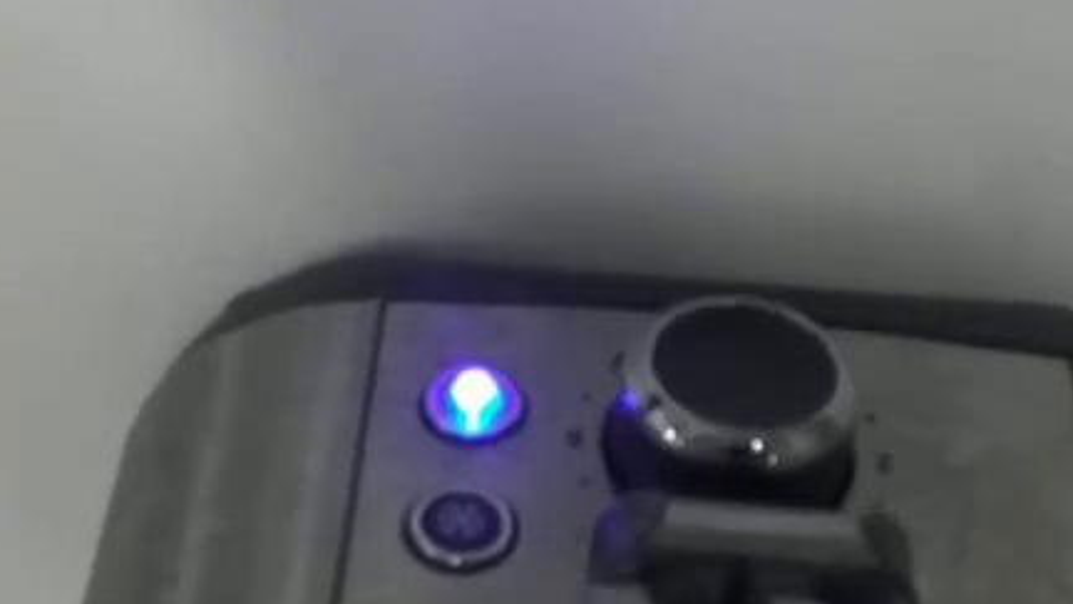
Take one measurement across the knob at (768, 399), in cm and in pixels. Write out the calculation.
Real size ≈ 2.5 cm
Edges: (621, 387), (856, 407)
Size in the image = √((856 - 621)² + (407 - 387)²) = 236 px
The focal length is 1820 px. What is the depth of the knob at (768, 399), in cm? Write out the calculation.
Distance from the camera = focal length · real size / size in the image = 1820 · 2.5 / 236 = 19.3 cm
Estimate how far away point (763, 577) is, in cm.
17.1
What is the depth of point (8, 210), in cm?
24.4
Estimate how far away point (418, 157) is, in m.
0.23
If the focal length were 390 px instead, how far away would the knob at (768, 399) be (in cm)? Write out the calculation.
Distance from the camera = focal length · real size / size in the image = 390 · 2.5 / 236 = 4.1 cm
